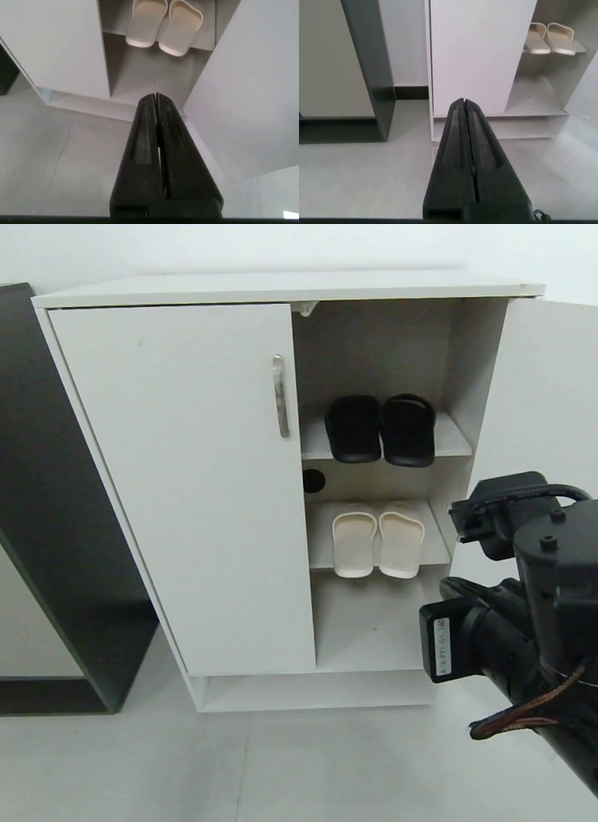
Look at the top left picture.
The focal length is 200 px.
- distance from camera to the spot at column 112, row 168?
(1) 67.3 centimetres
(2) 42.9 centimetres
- 1
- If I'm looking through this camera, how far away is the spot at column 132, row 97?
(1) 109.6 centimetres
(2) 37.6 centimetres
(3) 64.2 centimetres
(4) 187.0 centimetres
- 3
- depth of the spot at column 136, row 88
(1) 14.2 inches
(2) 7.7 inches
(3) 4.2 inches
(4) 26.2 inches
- 4
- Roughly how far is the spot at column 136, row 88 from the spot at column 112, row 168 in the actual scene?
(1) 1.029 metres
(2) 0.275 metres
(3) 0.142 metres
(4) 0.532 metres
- 2
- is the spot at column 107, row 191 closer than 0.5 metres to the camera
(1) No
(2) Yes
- 1
